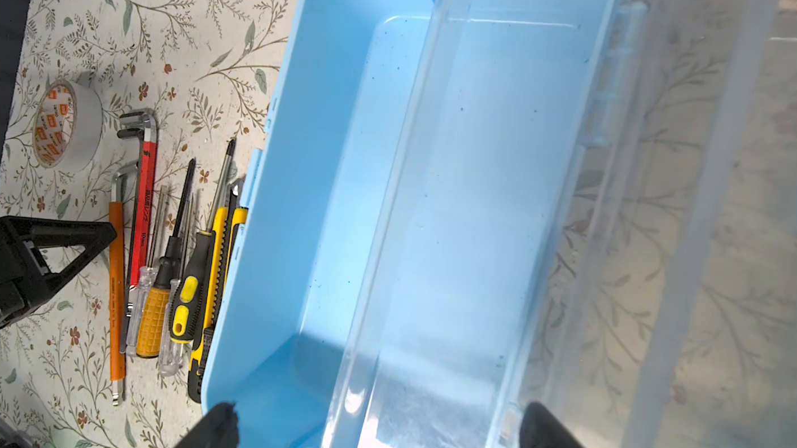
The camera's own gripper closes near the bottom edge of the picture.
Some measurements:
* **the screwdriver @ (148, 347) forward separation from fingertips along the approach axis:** 177 mm
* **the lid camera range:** 186 mm
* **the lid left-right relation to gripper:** Right
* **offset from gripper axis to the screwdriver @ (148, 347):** 190 mm left, 154 mm down
